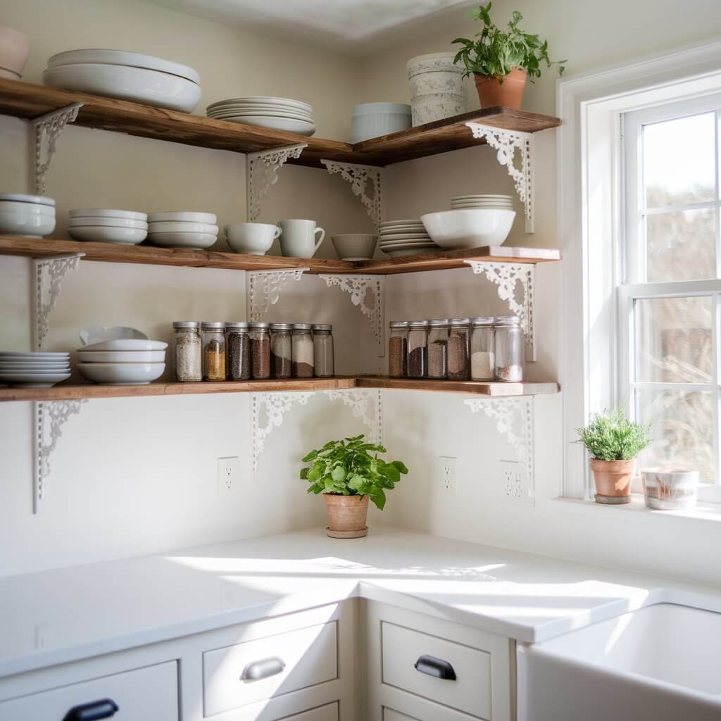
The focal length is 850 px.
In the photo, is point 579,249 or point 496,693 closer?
point 496,693

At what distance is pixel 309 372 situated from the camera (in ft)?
8.45

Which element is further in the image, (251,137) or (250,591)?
(251,137)

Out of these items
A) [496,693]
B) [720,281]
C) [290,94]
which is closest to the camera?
[496,693]

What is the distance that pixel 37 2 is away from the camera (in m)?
2.23

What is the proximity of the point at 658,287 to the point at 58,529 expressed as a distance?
1.72 meters

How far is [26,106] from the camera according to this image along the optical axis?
2.07 metres

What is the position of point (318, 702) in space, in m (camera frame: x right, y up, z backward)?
(-0.10, -0.83, -2.06)

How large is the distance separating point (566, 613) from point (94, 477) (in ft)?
4.23

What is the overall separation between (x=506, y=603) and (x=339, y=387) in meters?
0.89

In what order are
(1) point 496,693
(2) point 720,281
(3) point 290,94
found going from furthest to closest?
(3) point 290,94
(2) point 720,281
(1) point 496,693

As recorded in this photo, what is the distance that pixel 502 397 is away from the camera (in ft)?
7.72

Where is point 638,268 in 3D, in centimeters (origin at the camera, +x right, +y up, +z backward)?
(76, 25, -233)

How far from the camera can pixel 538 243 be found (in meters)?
2.41

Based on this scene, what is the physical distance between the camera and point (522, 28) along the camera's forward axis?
2.43m

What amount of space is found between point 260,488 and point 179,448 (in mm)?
327

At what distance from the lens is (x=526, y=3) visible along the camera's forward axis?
2.42 m

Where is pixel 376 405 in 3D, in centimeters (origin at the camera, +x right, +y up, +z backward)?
(5, -16, -293)

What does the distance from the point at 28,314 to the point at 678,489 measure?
171 centimetres

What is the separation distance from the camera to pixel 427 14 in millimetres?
2574

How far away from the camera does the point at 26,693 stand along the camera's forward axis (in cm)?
162

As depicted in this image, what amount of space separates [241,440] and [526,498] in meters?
0.89

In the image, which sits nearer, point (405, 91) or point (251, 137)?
point (251, 137)
